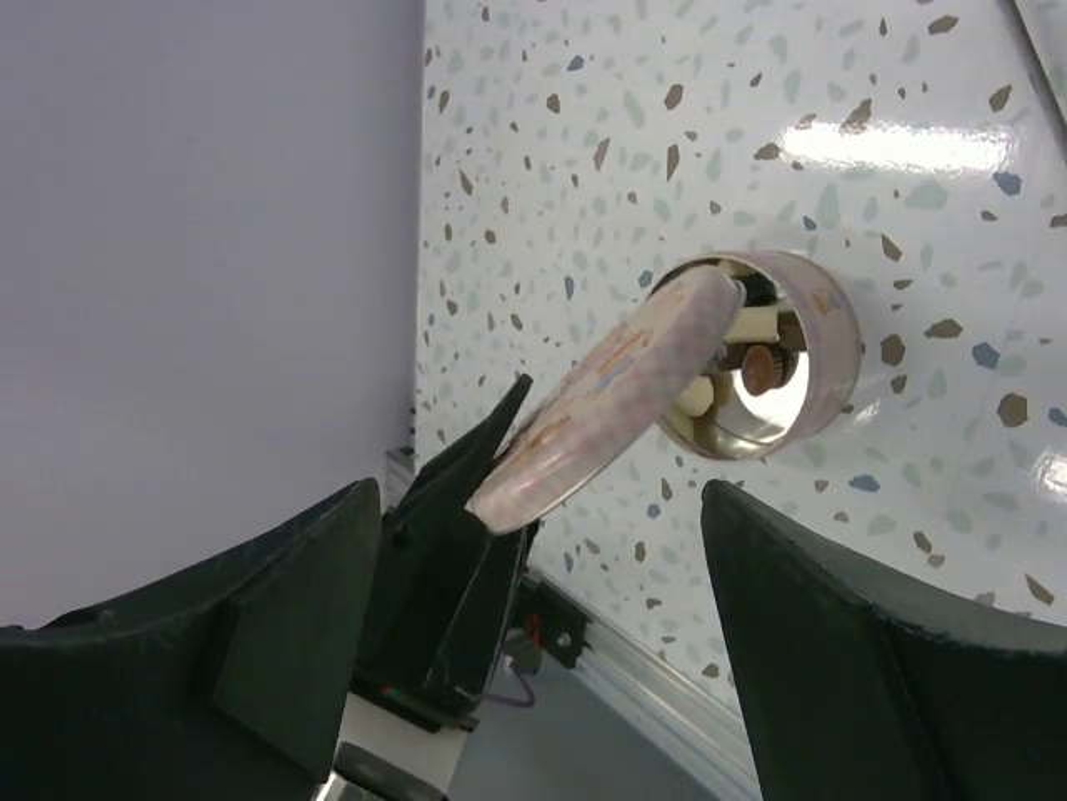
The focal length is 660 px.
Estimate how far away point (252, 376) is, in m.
0.742
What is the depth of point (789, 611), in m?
0.095
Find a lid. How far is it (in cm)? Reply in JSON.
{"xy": [636, 374], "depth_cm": 20.1}
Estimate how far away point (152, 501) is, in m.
0.713
